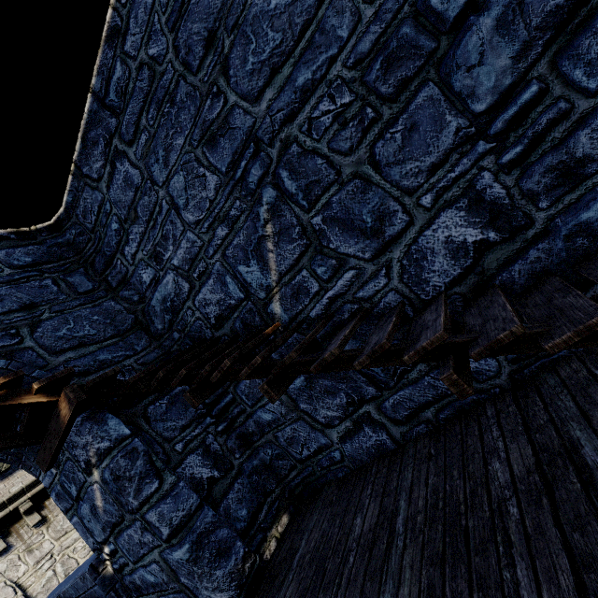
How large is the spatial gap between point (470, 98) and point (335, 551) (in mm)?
4130

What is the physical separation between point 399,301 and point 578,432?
158 centimetres

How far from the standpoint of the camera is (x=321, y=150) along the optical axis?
2910 mm

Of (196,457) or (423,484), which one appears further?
(196,457)

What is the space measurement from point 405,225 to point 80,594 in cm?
693

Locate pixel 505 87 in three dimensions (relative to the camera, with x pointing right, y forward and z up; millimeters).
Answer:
(1532, 2223, 1573)

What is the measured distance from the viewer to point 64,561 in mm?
10586

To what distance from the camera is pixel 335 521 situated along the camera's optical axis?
10.7 ft

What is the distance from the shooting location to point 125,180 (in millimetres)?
4133

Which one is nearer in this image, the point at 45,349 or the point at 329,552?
the point at 329,552

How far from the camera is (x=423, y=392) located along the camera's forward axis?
10.4ft

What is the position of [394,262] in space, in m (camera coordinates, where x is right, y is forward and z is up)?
(0.94, 2.92, 0.36)

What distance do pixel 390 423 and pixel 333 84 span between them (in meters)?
3.54

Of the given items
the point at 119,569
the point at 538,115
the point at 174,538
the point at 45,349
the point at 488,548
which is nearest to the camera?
the point at 488,548

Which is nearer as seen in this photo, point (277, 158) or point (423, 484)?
point (423, 484)

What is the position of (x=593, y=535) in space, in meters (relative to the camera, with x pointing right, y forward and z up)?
(1.44, 1.46, -1.16)

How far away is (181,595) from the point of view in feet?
11.2

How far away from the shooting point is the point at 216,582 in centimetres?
312

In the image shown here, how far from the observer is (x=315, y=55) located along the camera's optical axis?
2.70 metres

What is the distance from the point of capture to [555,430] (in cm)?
209

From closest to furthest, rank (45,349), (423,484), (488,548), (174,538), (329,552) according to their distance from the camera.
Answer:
(488,548)
(423,484)
(329,552)
(174,538)
(45,349)

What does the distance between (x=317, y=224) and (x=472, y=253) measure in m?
1.48

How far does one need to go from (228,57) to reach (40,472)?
5873 mm
